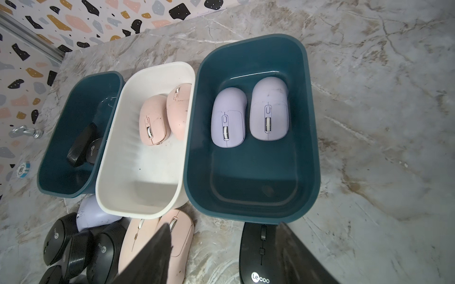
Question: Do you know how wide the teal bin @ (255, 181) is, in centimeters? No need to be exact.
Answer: 16 cm

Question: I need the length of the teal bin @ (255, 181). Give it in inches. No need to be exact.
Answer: 10 in

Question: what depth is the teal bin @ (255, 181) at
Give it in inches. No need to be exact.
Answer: 10 in

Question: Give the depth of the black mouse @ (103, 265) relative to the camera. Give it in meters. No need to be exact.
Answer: 0.26 m

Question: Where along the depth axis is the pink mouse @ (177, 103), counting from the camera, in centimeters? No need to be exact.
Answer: 29 cm

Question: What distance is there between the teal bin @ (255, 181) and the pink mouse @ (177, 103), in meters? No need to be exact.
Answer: 0.19 m

